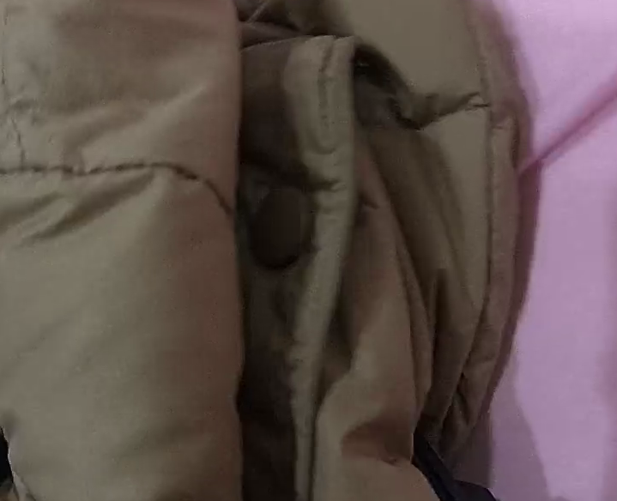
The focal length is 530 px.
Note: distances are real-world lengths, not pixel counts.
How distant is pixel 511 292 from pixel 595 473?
0.045 m

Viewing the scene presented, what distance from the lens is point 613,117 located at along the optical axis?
0.356 ft

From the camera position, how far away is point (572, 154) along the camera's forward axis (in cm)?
11.7

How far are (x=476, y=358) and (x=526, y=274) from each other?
0.080ft

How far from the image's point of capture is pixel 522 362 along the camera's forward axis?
11.9 centimetres

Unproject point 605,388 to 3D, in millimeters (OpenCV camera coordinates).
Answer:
(66, 27, 101)

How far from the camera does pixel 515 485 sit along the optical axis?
0.112 meters

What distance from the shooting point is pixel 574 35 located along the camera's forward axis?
0.389ft

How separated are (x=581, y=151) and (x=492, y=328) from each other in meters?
0.047

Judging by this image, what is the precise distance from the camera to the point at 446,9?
0.115 metres

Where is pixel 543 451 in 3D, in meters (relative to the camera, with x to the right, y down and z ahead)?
(0.056, 0.044, 0.109)

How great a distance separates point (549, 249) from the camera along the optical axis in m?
0.119

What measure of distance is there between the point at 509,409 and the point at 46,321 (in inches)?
4.08

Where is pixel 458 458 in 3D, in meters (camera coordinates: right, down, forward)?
(0.040, 0.051, 0.124)

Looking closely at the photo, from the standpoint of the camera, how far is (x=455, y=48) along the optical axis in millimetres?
115

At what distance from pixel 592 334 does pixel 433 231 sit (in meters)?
0.043

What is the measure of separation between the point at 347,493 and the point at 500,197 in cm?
7.0

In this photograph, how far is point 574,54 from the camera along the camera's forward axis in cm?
11.9
